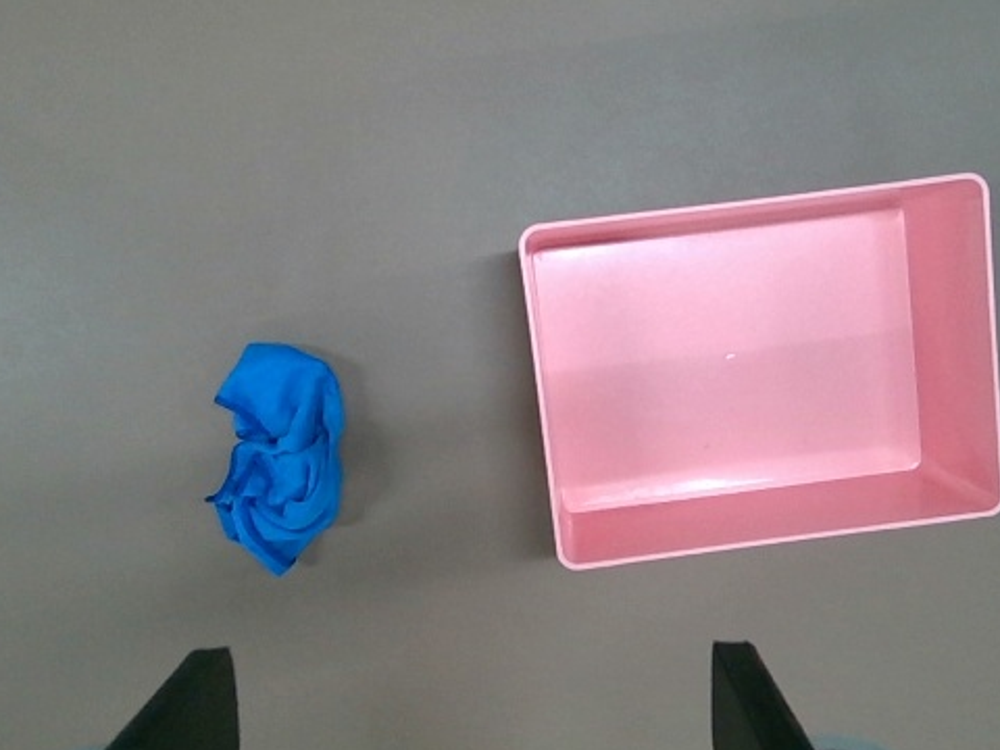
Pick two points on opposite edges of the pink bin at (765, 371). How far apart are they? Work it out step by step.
Actual size ≈ 33.5 cm
Edge pixels: (539, 398), (995, 345)
Size in the image = √((995 - 539)² + (398 - 345)²) = 459 px
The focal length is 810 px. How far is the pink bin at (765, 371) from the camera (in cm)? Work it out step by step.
Depth = focal length × actual size / size in the image = 810 × 33.5 / 459 = 59.1 cm
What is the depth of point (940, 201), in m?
0.590
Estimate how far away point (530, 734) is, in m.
0.693
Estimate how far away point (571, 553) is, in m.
0.604
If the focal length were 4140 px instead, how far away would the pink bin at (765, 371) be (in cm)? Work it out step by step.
Depth = focal length × actual size / size in the image = 4140 × 33.5 / 459 = 302.2 cm
